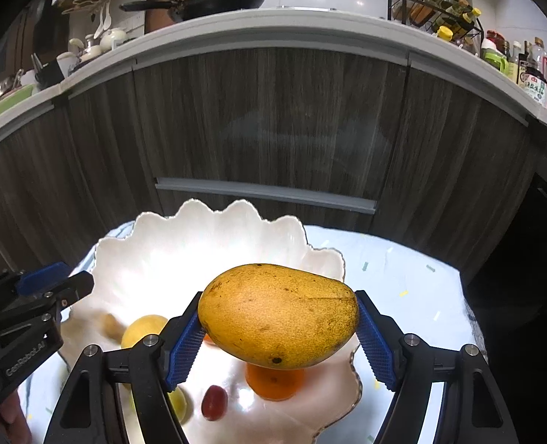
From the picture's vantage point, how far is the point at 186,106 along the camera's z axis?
1.409 feet

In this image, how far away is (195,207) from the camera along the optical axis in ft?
0.85

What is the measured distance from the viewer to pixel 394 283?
0.813 feet

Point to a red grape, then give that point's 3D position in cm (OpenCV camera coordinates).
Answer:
(214, 402), at (-4.9, 14.3, 13.5)

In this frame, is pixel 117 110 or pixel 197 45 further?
pixel 117 110

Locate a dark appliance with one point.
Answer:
(536,273)

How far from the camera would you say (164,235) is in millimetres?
250

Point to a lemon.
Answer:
(143,329)

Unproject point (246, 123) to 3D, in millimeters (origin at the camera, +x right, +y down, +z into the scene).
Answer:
(-56, -203, 435)

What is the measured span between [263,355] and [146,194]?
0.68m

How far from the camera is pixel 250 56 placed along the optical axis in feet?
1.13

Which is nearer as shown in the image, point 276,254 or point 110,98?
point 276,254

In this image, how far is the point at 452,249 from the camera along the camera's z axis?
503 millimetres

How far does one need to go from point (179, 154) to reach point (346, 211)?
0.43 metres

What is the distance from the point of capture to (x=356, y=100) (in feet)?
1.18

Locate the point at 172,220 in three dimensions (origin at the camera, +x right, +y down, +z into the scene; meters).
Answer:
(-0.121, -0.002, 0.254)

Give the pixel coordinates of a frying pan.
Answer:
(203, 2)

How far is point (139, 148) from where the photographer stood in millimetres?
517

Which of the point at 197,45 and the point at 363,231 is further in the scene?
the point at 363,231

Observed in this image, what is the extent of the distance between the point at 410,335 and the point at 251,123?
450mm

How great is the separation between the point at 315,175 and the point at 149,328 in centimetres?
42.3

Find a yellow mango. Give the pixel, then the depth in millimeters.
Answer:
(277,316), 81 millimeters

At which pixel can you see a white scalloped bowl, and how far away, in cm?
(189, 244), 25.8 cm
